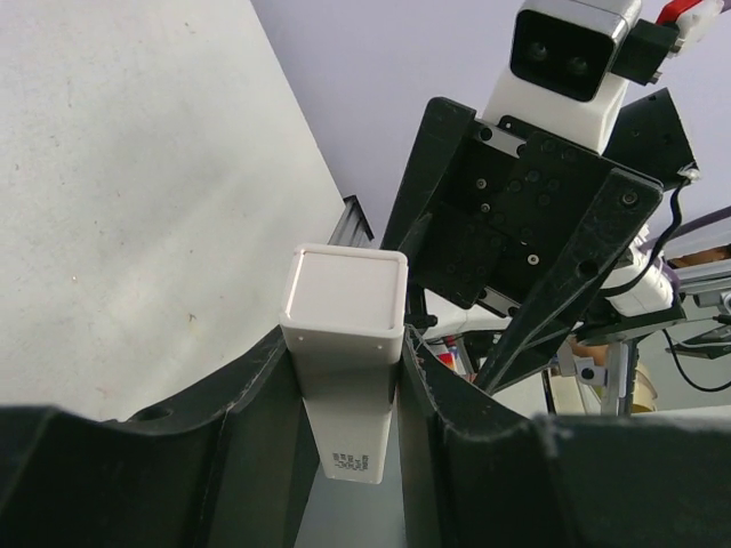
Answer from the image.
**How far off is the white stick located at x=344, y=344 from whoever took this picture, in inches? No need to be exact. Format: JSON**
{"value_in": 4}

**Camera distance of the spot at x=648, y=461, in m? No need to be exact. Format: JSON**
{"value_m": 0.03}

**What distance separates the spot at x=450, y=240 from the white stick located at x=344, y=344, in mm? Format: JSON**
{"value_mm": 145}

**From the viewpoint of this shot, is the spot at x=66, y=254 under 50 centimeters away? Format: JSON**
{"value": true}

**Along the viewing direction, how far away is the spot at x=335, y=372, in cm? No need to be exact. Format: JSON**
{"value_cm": 12}

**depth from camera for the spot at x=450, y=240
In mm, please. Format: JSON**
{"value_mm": 238}

